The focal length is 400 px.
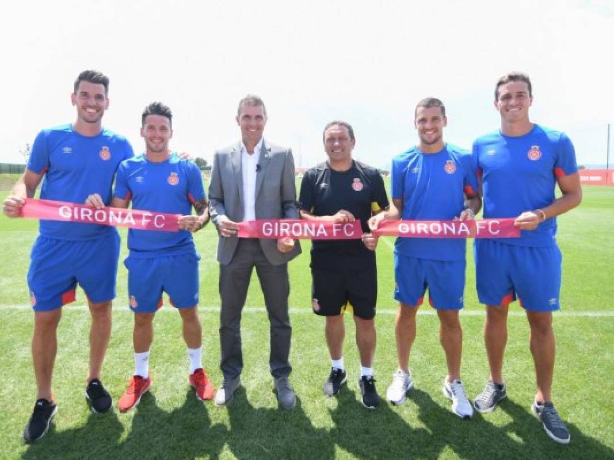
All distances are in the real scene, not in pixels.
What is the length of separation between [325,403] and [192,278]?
5.38ft

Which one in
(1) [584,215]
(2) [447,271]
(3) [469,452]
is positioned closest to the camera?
(3) [469,452]

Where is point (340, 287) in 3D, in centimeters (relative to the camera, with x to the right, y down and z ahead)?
(31, 52, 368)

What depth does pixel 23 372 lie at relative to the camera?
392cm

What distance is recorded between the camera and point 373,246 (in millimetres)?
3499

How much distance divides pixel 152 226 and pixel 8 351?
254cm

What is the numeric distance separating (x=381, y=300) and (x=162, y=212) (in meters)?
3.86

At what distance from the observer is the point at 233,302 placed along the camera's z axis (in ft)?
12.2

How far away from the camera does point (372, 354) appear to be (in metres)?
3.73

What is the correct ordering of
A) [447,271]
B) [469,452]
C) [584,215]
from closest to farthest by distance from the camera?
[469,452] < [447,271] < [584,215]

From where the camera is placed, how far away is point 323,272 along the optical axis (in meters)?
3.72

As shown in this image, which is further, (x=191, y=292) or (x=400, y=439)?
(x=191, y=292)

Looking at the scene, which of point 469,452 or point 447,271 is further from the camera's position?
point 447,271

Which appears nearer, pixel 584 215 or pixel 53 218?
pixel 53 218

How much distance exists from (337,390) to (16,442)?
2.59 metres

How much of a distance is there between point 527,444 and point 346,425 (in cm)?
134

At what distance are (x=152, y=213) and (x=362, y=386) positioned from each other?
245 centimetres

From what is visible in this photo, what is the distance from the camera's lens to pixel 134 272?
356 centimetres

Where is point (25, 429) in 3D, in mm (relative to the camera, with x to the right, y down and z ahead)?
(-2177, 1543, 3027)

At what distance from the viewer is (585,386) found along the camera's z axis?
12.5 feet

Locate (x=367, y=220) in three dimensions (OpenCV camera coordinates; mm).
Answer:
(555, -86, 3680)

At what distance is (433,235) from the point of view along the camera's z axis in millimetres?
3477

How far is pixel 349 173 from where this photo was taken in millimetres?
3671
